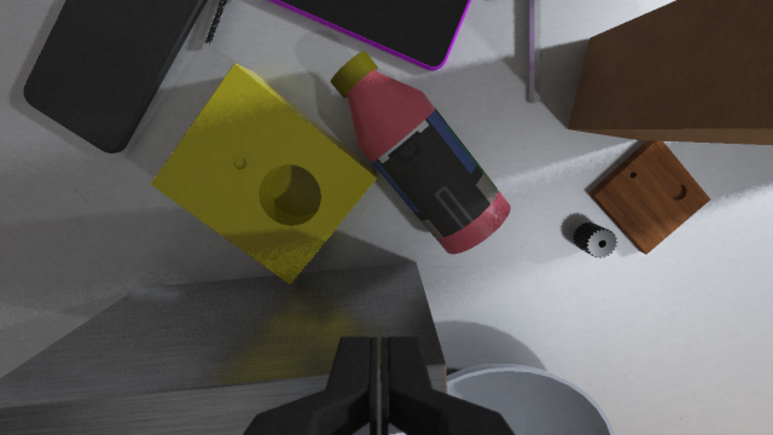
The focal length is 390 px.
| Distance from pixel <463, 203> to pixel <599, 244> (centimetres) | 12.7 cm |
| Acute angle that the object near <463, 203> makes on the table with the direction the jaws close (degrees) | 50 degrees |
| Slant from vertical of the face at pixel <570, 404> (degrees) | 39 degrees |
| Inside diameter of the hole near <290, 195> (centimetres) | 4.2 cm |
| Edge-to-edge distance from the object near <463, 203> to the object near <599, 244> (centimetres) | 7.0 cm |
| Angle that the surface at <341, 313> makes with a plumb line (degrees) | 0 degrees |
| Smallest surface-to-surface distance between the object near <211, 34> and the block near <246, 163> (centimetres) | 3.0 cm |
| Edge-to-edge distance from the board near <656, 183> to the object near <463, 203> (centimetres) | 7.4 cm |
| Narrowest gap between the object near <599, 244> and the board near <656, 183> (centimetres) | 1.1 cm |
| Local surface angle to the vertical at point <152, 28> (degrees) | 90 degrees |
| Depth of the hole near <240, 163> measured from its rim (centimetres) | 0.3 cm |
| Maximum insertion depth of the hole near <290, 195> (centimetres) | 3.1 cm |
